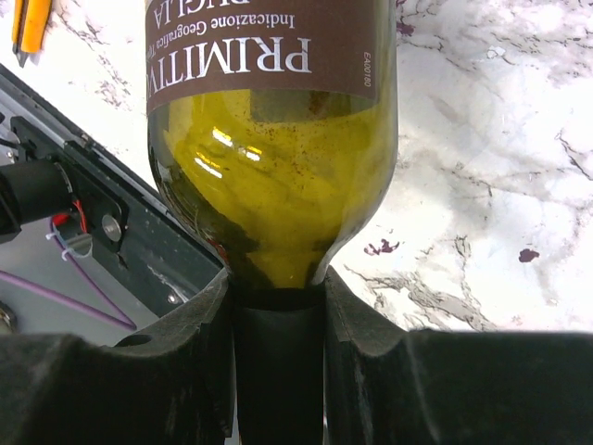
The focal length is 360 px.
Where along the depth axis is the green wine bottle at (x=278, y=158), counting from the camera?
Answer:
9.0cm
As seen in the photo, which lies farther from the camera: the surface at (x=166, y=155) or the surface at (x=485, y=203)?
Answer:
The surface at (x=485, y=203)
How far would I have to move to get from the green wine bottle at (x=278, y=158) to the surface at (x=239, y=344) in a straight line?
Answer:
6.2cm
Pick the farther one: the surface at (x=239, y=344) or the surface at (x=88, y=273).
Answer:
The surface at (x=88, y=273)
